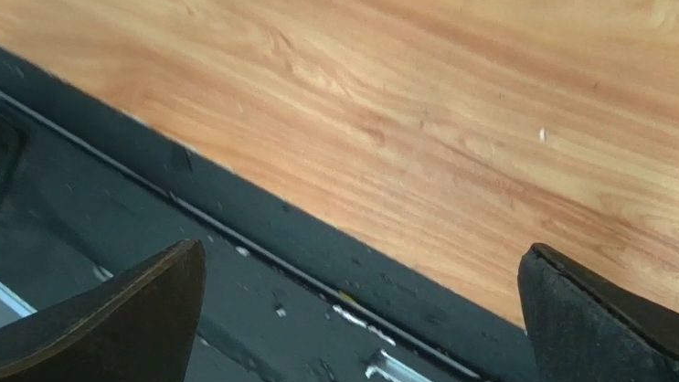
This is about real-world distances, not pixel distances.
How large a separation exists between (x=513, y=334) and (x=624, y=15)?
0.554 feet

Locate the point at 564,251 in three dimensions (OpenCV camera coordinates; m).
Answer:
(0.112, 0.030, 0.290)

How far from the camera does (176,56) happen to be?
396 millimetres

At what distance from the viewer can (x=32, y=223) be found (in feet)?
1.423

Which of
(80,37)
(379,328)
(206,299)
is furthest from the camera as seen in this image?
(80,37)

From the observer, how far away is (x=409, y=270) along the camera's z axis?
1.064 ft

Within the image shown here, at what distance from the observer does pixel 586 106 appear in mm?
289

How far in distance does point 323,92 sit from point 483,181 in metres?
0.108

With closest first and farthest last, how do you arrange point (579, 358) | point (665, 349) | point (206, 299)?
1. point (665, 349)
2. point (579, 358)
3. point (206, 299)

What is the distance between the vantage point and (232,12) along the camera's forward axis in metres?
0.379

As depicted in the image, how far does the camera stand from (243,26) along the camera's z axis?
1.230 feet

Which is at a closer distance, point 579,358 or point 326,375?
point 579,358

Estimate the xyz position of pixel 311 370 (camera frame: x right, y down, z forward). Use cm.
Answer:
(-1.6, 10.3, 33.8)

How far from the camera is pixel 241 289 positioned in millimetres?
362

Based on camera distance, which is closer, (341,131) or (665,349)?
(665,349)

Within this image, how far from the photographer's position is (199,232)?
0.377m

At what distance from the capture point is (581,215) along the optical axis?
0.943 ft

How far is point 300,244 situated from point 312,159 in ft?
0.169

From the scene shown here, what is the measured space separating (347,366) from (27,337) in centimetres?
26.0

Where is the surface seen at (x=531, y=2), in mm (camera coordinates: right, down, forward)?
(100, -99, 303)

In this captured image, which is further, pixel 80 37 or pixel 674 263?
pixel 80 37

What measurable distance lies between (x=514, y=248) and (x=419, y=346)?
0.246 feet

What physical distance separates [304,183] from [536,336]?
0.762ft
